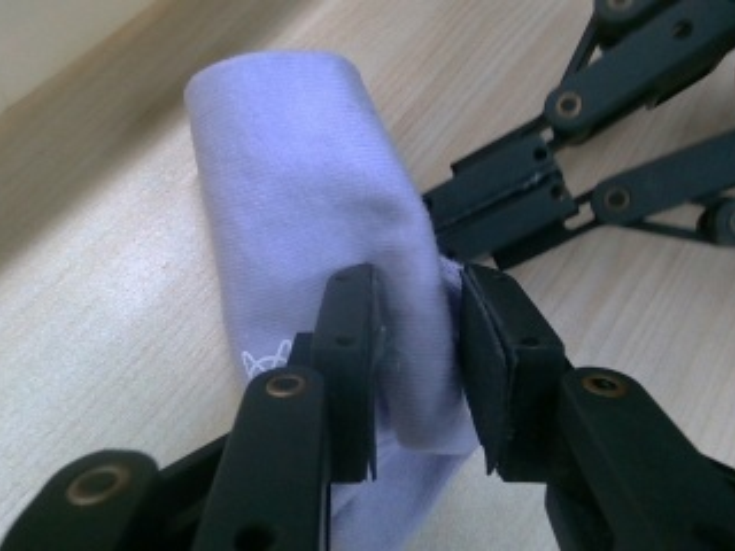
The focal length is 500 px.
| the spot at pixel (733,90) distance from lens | 0.191m. |
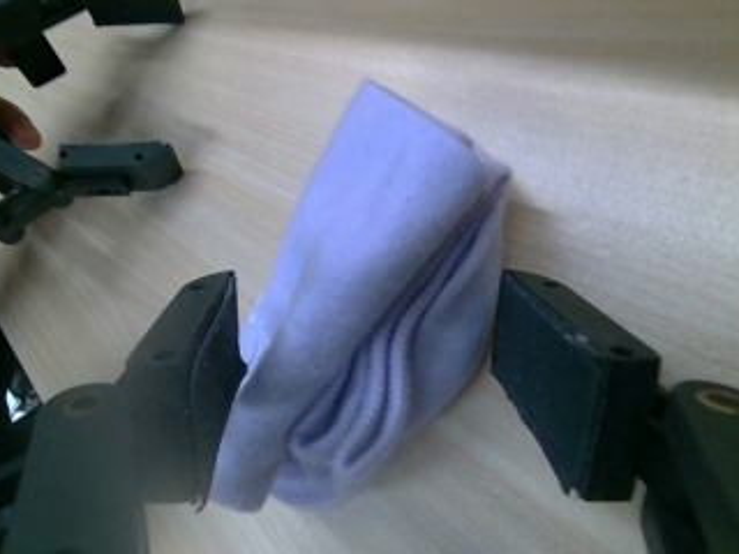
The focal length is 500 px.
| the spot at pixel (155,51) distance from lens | 0.222m. |
